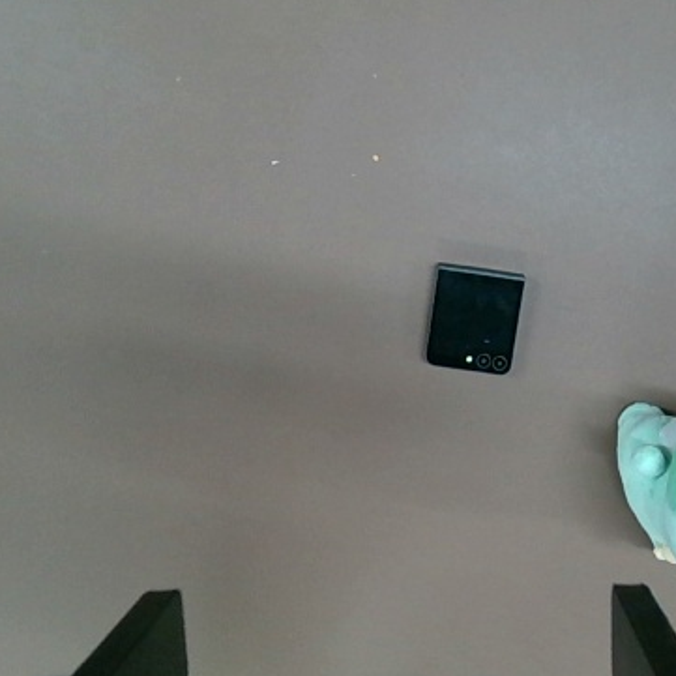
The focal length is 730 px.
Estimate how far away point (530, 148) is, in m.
0.578
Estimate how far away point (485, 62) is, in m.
0.567
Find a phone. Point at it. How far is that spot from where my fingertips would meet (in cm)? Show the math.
Where the fingertips would meet: pixel (398, 600), depth ≈ 16.4 cm
Phone: pixel (476, 300), depth ≈ 59.3 cm
Forward = object depth - fingertip depth = 59.3 - 16.4 = 42.9 cm
Right of the fingertips ≈ 3.5 cm
Down from the fingertips ≈ -8.9 cm
Total distance = √(forward² + right² + down²) = √(42.9² + 3.5² + (-8.9)²) = 44.0 cm
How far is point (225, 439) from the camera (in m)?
0.622
